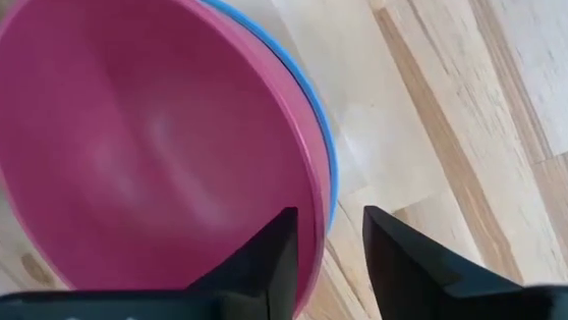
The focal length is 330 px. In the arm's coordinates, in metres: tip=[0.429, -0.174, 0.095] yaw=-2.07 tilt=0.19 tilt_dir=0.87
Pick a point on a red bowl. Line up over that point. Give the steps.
Red bowl: pixel (158, 149)
Going straight down, the gripper lands at: (350, 146)
Gap right in the picture ~ -0.096 m
Gap up in the picture ~ 0.005 m
Picture right, in the arm's axes = (cos(yaw), sin(yaw)) = (cos(-2.07), sin(-2.07)) = (-0.479, -0.878)
Picture up, in the arm's axes = (-sin(yaw), cos(yaw)) = (0.878, -0.479)
Move = gap right * picture right + gap up * picture up = -0.096 * (-0.479, -0.878) + 0.005 * (0.878, -0.479) = (0.050, 0.082) m
Goal = tip + move = (0.429, -0.174) + (0.050, 0.082) = (0.479, -0.092) m
Distance to move = sqrt(0.050**2 + 0.082**2) = 0.096 m
Lined up before moving (within 0.02 m)? 0.096 >= 0.02, so no
